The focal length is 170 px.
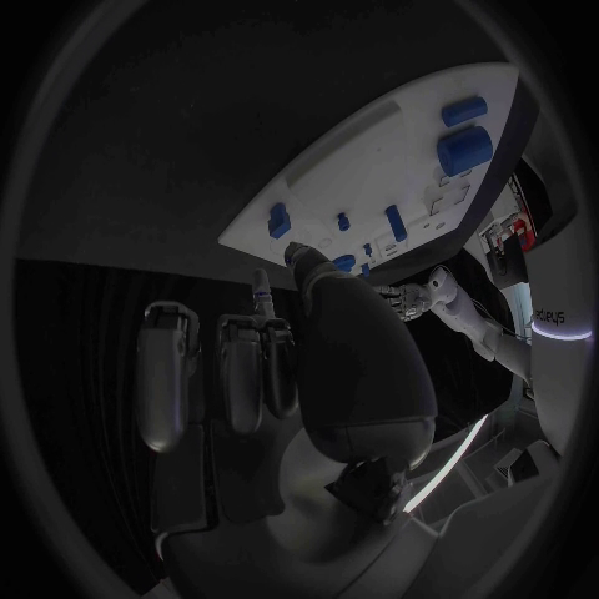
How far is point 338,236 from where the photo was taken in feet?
0.783

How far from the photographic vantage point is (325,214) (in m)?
0.183

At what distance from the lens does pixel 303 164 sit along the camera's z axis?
0.127m

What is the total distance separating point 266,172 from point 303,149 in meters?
0.040

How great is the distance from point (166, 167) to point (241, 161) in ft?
0.222

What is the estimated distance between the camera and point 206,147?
10.2 centimetres

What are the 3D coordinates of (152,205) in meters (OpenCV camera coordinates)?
(-0.146, -0.078, 0.124)

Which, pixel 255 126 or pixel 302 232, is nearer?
pixel 255 126

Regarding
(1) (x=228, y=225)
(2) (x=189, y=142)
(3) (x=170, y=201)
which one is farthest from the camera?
(1) (x=228, y=225)

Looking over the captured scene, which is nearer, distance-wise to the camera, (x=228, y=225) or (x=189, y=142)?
(x=189, y=142)

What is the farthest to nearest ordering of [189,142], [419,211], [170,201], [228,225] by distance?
[419,211] > [228,225] > [170,201] > [189,142]

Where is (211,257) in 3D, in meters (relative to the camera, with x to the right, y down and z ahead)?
(-0.130, -0.052, 0.238)

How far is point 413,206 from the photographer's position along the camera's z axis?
21.6 cm

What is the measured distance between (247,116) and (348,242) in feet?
0.783

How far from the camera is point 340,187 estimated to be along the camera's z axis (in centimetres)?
14.8

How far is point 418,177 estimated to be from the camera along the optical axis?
0.527 feet

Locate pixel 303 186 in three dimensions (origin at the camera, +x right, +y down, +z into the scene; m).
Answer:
(0.008, -0.083, 0.140)

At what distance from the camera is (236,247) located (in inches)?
8.91

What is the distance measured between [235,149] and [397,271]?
659mm

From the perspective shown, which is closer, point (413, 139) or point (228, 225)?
point (413, 139)

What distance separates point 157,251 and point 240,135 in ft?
0.579

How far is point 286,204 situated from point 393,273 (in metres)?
0.590

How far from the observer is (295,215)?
0.196 meters
